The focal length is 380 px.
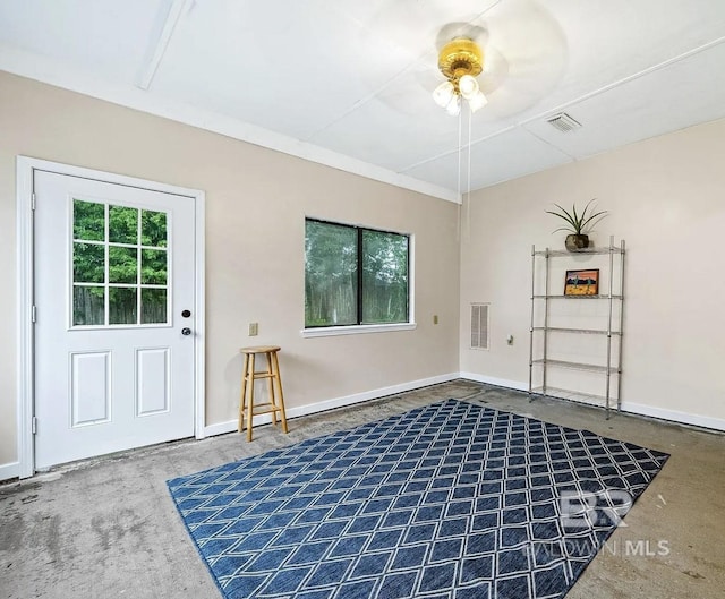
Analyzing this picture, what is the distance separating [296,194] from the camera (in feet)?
12.6

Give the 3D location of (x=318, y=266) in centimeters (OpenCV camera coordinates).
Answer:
(-48, -36, 414)

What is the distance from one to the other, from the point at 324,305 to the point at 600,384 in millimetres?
3236

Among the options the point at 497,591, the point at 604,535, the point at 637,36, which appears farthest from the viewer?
the point at 637,36

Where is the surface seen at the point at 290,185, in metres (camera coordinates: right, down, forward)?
(-0.72, -1.15, 3.80)

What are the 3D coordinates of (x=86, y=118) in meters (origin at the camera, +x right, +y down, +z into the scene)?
(-2.00, -1.31, 2.73)

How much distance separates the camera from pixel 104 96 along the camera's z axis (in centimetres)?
279

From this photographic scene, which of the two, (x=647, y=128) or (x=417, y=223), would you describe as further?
(x=417, y=223)

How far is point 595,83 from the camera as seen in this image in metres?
2.86

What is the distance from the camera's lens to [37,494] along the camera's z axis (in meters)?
2.34

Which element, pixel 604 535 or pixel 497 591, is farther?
pixel 604 535

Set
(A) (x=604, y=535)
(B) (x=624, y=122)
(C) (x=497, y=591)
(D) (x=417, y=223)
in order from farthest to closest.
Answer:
(D) (x=417, y=223)
(B) (x=624, y=122)
(A) (x=604, y=535)
(C) (x=497, y=591)

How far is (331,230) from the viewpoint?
14.0ft

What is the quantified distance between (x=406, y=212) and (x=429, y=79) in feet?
7.06

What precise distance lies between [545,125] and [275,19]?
8.49 ft

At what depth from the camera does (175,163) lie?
10.2ft

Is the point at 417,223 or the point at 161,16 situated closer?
the point at 161,16

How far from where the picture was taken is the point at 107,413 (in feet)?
9.36

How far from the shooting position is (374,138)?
3.81 m

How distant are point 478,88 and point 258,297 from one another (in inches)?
98.5

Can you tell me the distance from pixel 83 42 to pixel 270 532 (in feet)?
10.4

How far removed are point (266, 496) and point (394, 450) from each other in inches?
43.4

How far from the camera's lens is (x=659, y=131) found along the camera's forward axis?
12.1ft
